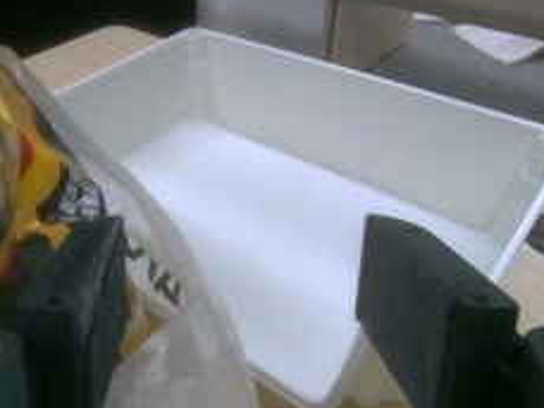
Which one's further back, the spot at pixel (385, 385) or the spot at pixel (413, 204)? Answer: spot at pixel (413, 204)
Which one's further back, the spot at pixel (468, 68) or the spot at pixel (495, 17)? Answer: spot at pixel (468, 68)
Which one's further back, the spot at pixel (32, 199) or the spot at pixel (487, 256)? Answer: spot at pixel (487, 256)
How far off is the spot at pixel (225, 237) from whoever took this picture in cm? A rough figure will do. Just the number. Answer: 36
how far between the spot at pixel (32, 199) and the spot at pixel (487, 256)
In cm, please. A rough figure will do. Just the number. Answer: 30
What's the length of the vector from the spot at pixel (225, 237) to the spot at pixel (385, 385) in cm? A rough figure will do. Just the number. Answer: 15
